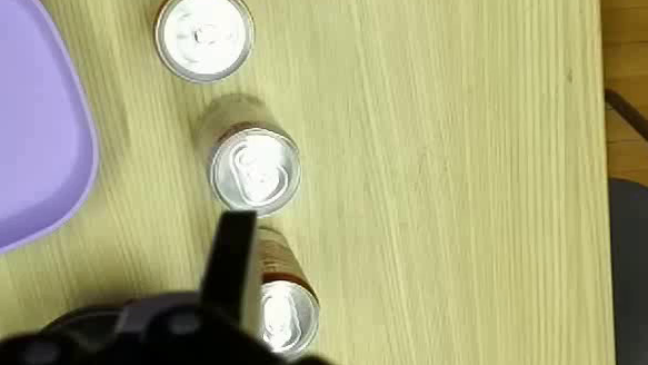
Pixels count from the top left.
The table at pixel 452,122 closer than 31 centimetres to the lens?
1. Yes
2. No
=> 2. No
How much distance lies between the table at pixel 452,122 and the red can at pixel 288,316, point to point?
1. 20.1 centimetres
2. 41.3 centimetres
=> 1. 20.1 centimetres
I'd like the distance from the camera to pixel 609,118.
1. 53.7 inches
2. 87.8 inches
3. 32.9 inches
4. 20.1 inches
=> 1. 53.7 inches
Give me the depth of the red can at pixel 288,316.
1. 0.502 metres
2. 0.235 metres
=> 1. 0.502 metres
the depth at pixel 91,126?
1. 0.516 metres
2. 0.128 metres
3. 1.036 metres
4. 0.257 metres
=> 1. 0.516 metres
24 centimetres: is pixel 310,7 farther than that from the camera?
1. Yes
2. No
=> 1. Yes
